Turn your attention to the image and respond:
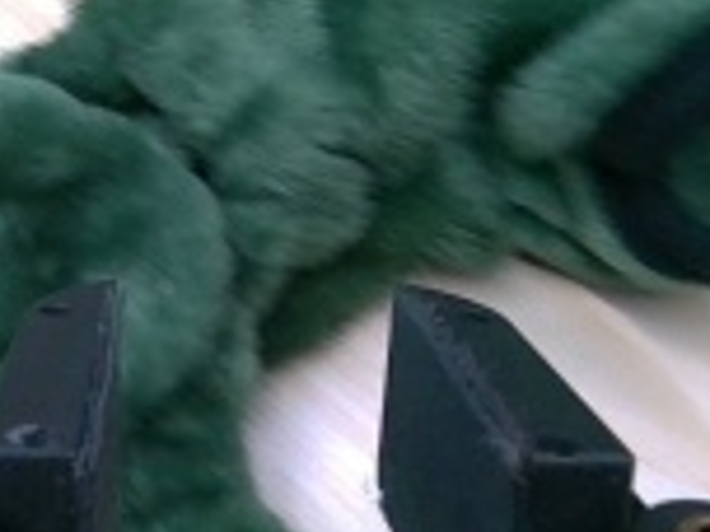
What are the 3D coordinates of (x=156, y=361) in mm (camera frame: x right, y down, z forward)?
(-28, 13, 139)

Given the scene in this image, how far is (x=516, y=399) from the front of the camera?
8.2cm

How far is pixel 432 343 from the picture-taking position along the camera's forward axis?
92 mm

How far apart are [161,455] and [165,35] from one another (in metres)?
0.065

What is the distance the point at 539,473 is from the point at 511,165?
106 millimetres

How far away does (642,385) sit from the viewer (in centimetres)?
18.4

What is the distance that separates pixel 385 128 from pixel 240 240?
0.029 m

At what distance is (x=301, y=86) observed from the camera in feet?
0.518

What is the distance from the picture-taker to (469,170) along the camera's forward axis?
6.86 inches

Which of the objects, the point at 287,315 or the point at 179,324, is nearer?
the point at 179,324

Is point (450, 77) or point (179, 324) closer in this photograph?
point (179, 324)

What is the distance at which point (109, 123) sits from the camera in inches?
5.52

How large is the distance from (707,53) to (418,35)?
1.57 inches

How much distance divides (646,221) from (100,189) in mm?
84

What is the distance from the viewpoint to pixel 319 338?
0.178 m

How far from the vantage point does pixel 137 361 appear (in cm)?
13.8

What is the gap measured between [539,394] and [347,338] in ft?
0.328

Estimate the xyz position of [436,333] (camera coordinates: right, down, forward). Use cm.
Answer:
(0.7, 0.6, 9.4)

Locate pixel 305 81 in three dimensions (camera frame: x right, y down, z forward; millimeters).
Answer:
(-8, -28, 158)

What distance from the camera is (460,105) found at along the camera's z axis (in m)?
0.168
